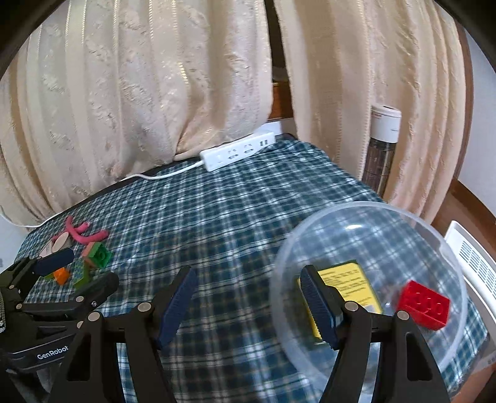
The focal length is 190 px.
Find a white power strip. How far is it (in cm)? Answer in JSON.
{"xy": [217, 157], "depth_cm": 40.1}
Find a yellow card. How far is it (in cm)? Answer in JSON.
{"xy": [348, 277], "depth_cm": 14.3}
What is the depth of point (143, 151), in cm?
40.9
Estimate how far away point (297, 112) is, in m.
0.450
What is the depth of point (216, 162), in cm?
40.6
